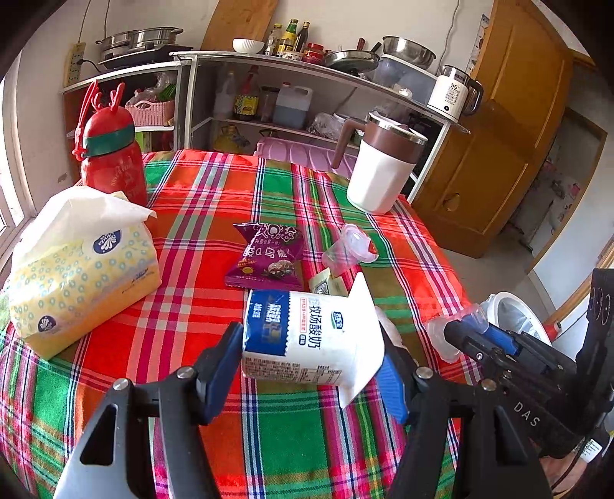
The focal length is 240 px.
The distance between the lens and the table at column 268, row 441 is 11.5 cm.
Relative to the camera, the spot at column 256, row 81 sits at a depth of 83.7 cm.
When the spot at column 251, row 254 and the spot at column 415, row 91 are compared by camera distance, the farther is the spot at column 415, row 91.
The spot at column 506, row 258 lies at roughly 167.5 cm from the camera.
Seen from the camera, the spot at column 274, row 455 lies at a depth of 11.0 cm.
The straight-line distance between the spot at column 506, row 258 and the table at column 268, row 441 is 254.5 cm.
